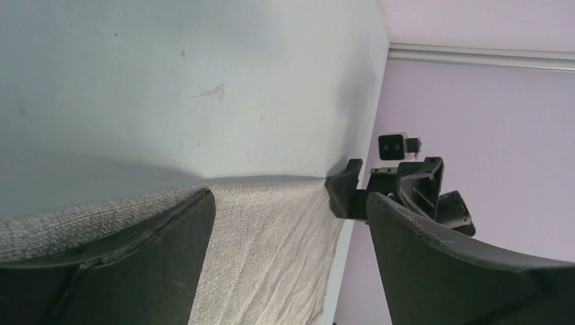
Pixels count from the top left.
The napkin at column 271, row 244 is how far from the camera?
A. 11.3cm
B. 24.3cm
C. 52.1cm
B
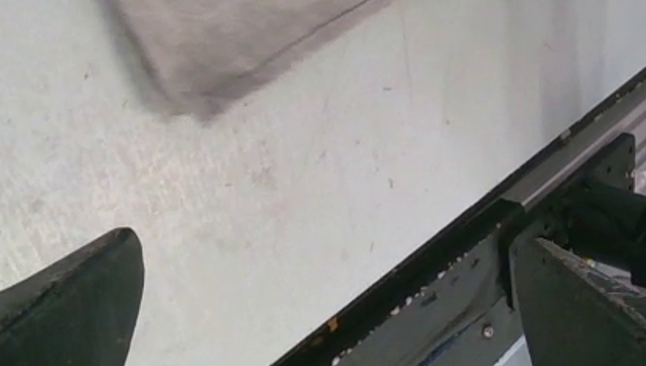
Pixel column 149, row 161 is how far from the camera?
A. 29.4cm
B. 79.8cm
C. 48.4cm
A
